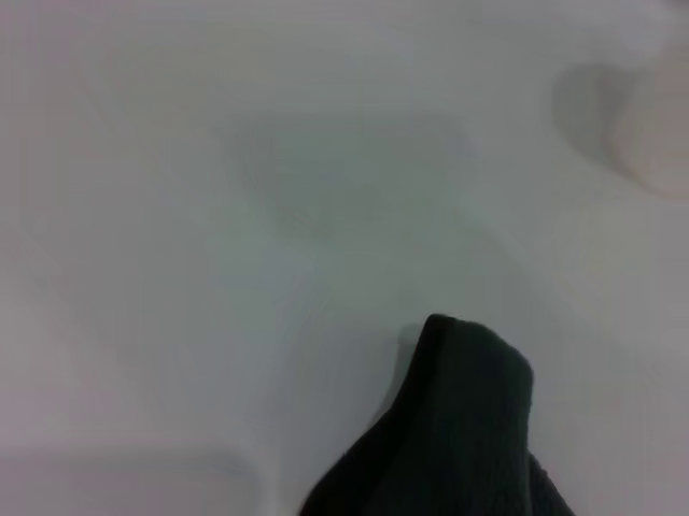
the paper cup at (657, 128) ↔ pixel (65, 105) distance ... 26.6 cm.
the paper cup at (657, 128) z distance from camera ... 31.8 cm.
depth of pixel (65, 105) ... 25.5 cm.
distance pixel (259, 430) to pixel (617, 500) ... 12.2 cm.
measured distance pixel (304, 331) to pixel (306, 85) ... 11.7 cm.
